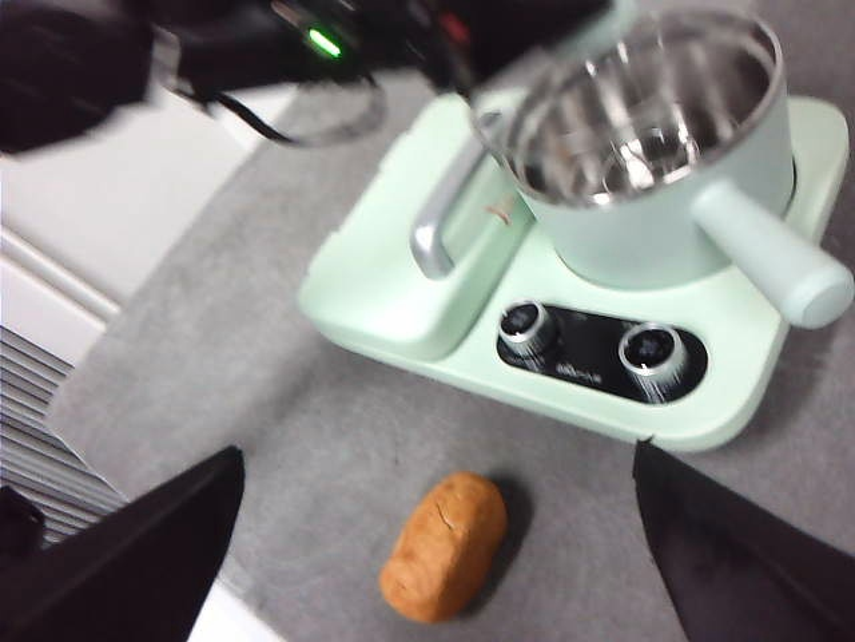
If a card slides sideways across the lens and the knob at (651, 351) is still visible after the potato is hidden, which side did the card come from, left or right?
left
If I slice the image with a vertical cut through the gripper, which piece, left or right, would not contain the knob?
left
